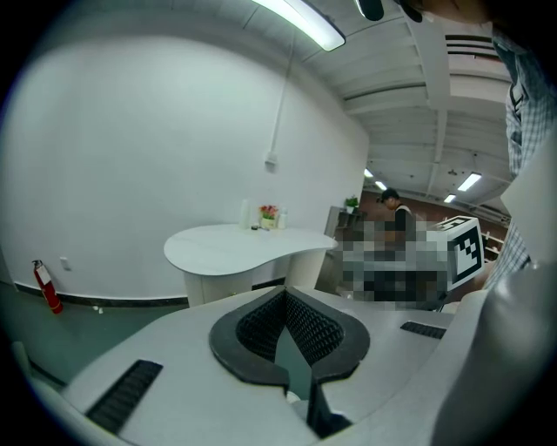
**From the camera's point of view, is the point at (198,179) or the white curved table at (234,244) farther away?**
The point at (198,179)

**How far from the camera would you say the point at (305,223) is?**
1.46 m

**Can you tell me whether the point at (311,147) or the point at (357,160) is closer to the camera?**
The point at (311,147)

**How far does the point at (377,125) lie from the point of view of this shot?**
1.52 m

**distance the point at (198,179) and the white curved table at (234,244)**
0.53 m

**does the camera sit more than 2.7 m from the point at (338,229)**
No

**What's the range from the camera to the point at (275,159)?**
1.05 m

